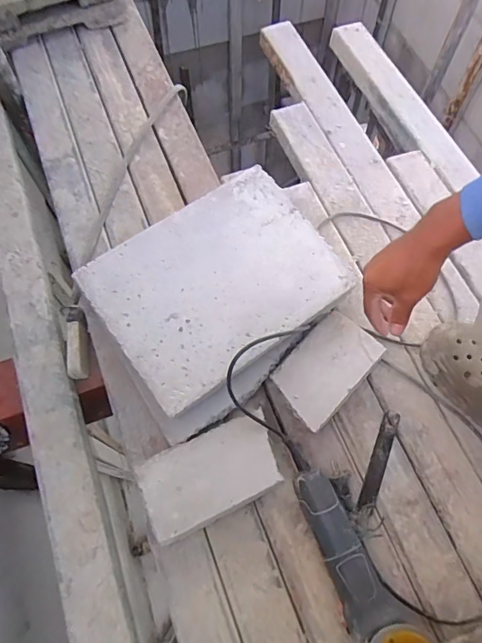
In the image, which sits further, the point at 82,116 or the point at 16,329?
the point at 82,116

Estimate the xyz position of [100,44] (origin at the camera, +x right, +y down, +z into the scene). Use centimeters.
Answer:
(-33.5, -66.1, 105.8)

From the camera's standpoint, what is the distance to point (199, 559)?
23.86 inches

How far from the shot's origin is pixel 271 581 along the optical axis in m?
0.601

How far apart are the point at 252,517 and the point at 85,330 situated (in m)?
0.405

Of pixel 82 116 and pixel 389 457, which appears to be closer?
pixel 389 457

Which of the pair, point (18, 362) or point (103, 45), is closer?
point (18, 362)

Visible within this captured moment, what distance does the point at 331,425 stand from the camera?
2.243 feet

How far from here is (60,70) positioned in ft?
3.354

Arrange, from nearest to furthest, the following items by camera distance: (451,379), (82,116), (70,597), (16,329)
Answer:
(70,597) < (451,379) < (16,329) < (82,116)

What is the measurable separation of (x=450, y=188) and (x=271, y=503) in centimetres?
68.5

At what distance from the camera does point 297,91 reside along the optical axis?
101.0 centimetres

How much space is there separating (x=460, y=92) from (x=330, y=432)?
7.311 ft

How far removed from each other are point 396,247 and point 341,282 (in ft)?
0.513

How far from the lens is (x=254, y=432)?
626mm

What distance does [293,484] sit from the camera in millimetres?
639

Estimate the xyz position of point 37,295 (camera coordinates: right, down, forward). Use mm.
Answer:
(-357, -46, 777)

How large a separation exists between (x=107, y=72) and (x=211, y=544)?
100.4 cm

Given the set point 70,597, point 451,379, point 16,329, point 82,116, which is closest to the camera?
point 70,597

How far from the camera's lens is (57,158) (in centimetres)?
90.7

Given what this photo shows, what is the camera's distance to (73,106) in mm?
977

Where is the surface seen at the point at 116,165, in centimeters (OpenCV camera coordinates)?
(-25.0, -31.5, 89.4)

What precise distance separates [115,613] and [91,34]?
3.927 feet
